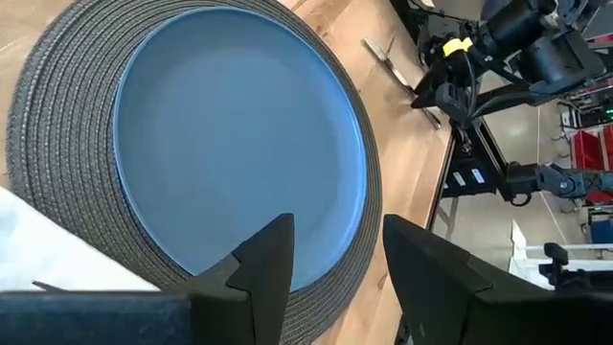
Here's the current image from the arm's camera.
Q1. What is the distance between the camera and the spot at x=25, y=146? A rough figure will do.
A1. Approximately 19 centimeters.

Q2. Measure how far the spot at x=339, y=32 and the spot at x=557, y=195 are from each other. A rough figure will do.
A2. Approximately 60 centimeters.

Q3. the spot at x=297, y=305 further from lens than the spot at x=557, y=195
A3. Nope.

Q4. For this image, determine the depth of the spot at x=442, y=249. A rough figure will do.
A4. Approximately 8 centimeters.

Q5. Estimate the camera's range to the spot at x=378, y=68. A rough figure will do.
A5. Approximately 47 centimeters.

